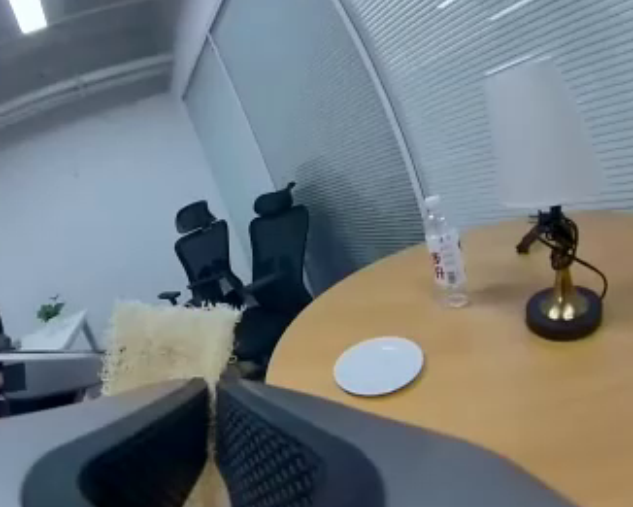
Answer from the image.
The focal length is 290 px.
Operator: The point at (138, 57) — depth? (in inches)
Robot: 88.2 inches
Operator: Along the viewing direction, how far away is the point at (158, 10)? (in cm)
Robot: 201.7 centimeters
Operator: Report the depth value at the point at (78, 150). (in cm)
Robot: 220.2 centimeters
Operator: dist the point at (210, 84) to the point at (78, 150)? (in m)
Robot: 1.572 meters
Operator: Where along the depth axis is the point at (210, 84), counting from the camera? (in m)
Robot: 2.138 meters
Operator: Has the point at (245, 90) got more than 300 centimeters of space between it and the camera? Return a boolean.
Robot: false
